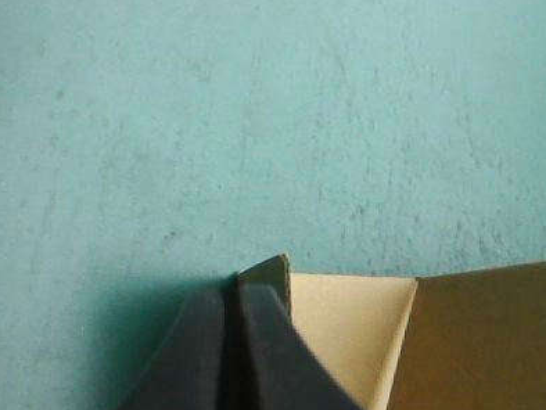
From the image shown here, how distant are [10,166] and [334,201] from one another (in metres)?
0.165

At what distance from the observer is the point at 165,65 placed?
0.319m

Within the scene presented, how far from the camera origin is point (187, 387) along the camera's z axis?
0.280ft

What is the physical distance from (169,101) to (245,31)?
2.48 inches

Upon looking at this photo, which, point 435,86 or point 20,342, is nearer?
point 20,342

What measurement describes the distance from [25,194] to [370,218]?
0.182 metres

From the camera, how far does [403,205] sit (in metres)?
0.387

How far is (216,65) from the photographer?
335 mm

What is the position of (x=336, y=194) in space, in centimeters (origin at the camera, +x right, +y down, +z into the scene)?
(3.3, -0.6, 36.2)

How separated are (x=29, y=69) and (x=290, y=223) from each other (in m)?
0.143

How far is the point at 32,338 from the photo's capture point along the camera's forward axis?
0.265 m

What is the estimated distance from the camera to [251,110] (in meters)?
0.342

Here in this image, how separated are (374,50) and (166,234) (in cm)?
17.5

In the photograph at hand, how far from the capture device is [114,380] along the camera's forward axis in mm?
280

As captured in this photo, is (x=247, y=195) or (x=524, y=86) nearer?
(x=247, y=195)

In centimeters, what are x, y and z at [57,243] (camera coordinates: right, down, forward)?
(-8.8, 1.6, 27.6)

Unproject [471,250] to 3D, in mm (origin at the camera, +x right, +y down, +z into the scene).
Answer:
(114, 25, 410)

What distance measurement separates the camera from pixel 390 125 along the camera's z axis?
393 millimetres

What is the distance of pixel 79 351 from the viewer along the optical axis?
27.4cm

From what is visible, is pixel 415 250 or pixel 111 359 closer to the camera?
pixel 111 359

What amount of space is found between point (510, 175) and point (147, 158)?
0.806 feet
